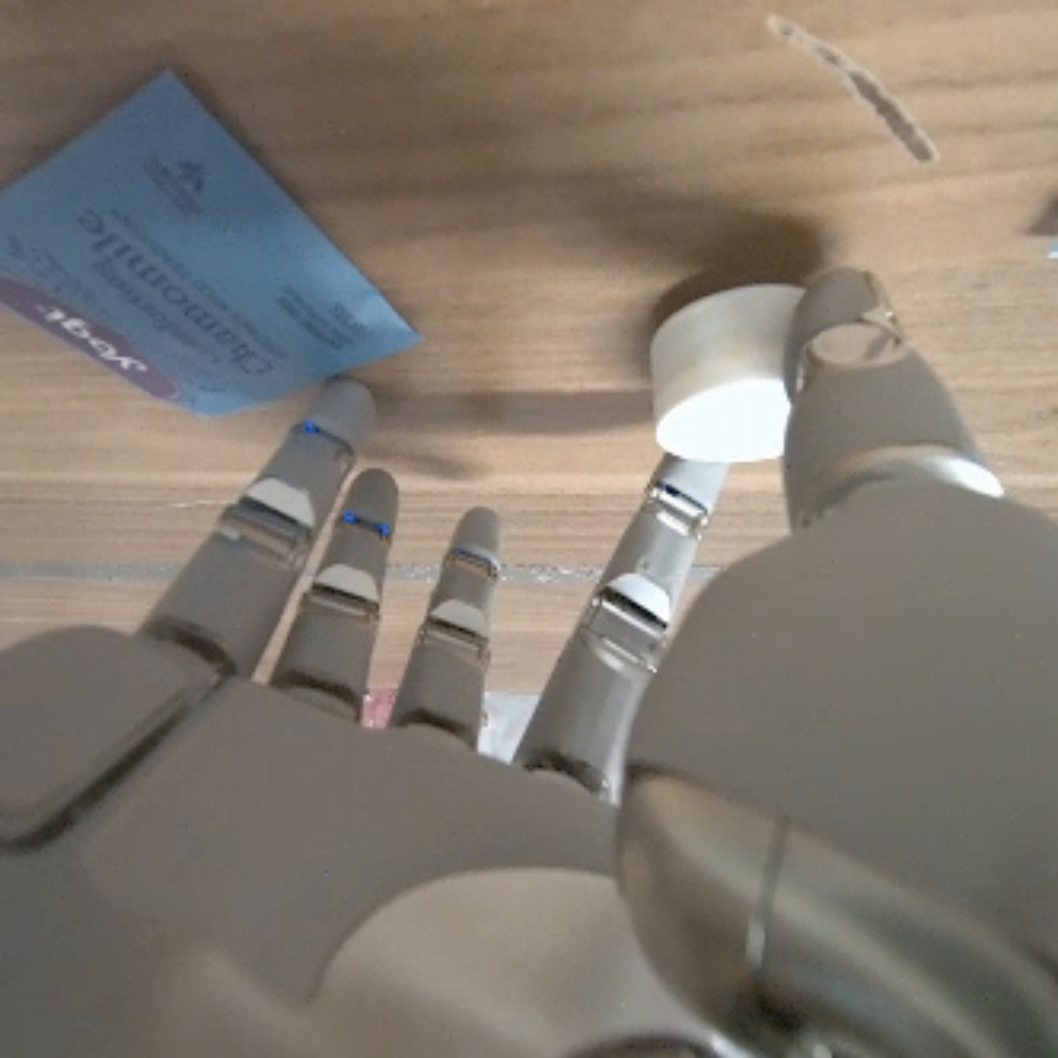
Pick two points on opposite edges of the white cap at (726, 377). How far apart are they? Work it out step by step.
Actual size ≈ 3.2 cm
Edge pixels: (726, 291), (726, 463)
Size in the image = 463 - 291 = 172 px
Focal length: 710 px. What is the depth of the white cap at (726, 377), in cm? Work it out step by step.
Distance from the camera = focal length × actual size / size in the image = 710 × 3.2 / 172 = 13.2 cm
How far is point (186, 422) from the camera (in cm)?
19.4
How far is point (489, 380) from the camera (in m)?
0.171
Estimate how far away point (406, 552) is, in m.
0.277
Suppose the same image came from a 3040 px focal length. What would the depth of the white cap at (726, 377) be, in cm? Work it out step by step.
Distance from the camera = focal length × actual size / size in the image = 3040 × 3.2 / 172 = 56.6 cm
